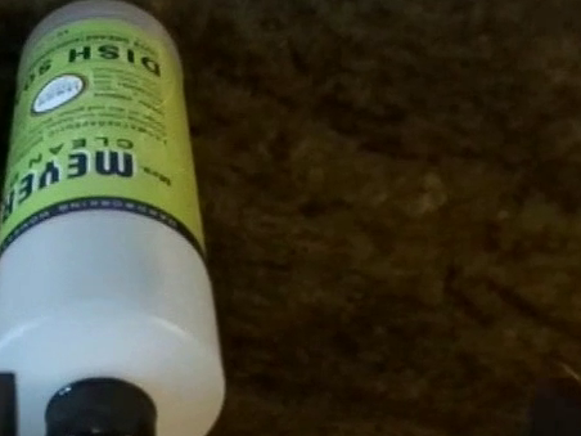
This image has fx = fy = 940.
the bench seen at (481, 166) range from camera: 42.3 cm
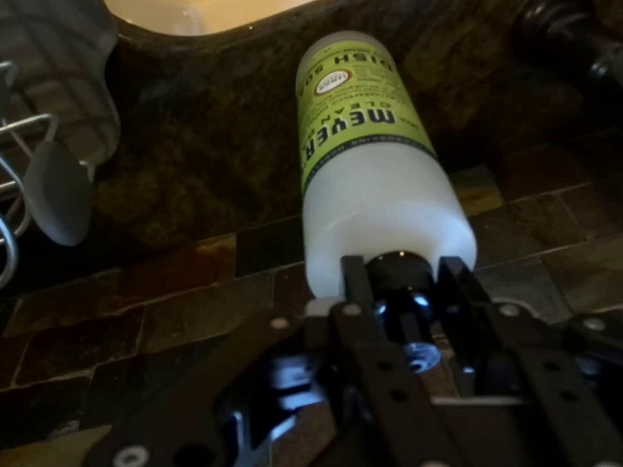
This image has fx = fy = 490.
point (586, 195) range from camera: 31.9 cm
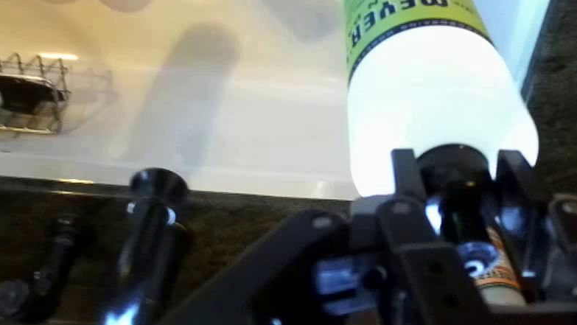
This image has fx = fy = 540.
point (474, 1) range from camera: 54.7 cm
